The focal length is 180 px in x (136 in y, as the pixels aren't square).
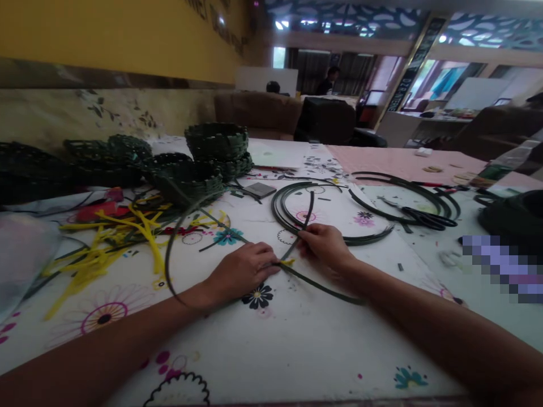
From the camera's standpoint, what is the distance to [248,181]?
2.041 feet

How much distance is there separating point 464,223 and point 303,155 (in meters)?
0.680

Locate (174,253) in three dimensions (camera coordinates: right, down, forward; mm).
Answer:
(-191, 131, 351)

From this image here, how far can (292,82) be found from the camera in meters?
2.456

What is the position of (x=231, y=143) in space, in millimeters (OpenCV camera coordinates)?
(-113, -228, 516)

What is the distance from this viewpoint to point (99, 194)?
1.578 ft

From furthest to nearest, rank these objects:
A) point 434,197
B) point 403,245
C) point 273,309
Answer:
point 434,197 > point 403,245 > point 273,309

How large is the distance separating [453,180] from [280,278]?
35.42 inches

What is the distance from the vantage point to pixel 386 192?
23.95 inches

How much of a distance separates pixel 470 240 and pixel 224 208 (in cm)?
62.3

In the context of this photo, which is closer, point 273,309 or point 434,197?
point 273,309

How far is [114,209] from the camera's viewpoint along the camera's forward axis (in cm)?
46.1

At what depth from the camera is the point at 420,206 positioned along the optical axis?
53.4 cm

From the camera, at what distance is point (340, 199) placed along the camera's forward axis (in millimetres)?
545

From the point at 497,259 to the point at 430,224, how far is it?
148 mm

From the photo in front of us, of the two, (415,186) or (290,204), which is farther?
(415,186)

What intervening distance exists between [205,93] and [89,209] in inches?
69.57

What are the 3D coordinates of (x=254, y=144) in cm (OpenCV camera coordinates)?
(-8.7, -41.4, 94.7)

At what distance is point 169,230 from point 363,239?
439mm

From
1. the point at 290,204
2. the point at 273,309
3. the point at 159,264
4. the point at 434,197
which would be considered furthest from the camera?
the point at 434,197

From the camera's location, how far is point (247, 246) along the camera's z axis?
31.2 cm

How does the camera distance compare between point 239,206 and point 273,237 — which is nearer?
point 273,237

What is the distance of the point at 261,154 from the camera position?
2.690 feet
